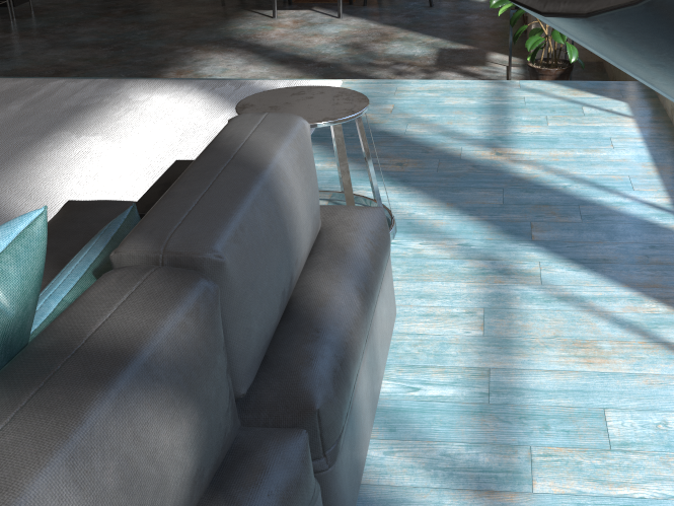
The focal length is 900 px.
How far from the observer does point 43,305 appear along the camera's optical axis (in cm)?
162

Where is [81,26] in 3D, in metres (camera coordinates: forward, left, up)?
(8.91, 2.49, 2.21)

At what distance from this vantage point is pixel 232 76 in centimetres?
699

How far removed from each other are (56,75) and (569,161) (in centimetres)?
483

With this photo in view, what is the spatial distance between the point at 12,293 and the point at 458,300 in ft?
5.46

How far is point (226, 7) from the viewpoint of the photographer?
9.56 meters

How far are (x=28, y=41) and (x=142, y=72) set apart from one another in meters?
1.83

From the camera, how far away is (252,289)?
5.51 feet

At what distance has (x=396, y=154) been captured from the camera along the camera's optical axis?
3.92 metres

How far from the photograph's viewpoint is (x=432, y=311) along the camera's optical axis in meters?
2.68

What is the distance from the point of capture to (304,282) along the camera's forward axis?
6.86 feet

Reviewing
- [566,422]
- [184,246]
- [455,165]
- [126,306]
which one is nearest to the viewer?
[126,306]

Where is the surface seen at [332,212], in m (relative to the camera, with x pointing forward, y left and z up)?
(2.41, 0.01, 0.11)

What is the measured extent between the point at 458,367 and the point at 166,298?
3.87 ft

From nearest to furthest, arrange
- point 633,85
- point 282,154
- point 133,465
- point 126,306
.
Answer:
point 133,465, point 126,306, point 282,154, point 633,85

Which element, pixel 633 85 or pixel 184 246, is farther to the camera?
pixel 633 85

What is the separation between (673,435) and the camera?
2097 mm

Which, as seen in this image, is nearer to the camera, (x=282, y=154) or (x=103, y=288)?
(x=103, y=288)

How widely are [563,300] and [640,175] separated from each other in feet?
3.68

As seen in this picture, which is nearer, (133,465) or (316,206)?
(133,465)

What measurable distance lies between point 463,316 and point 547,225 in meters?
0.72

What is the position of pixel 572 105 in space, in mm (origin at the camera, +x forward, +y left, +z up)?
(4452, -1190, 744)

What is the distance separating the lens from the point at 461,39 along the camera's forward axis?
7.85 metres
